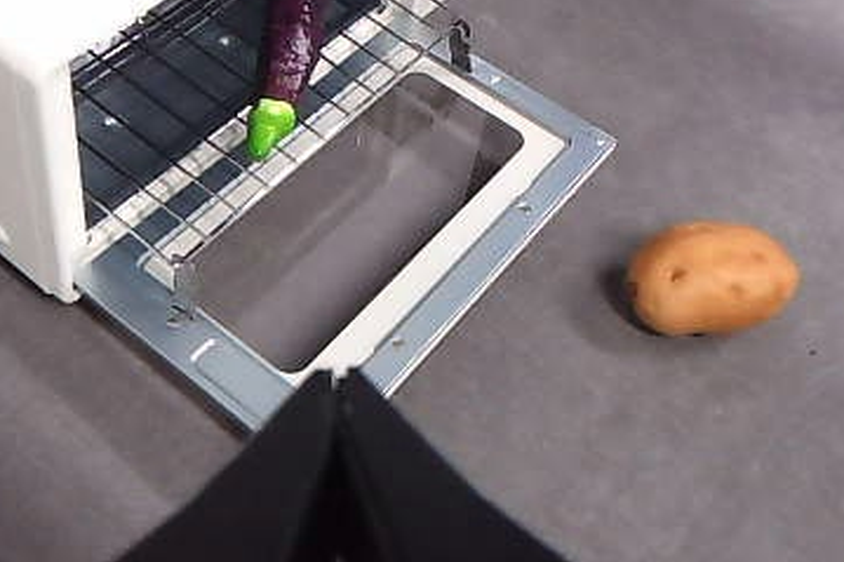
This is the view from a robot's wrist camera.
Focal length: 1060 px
(1) Do you know how wide the brown potato near (711, 276) is?
Solution: 6.3 centimetres
(2) Straight-line distance, the brown potato near (711, 276) to the eggplant near (290, 31)?
Solution: 26.4 centimetres
(3) Determine the length of the brown potato near (711, 276).
Solution: 9.4 centimetres
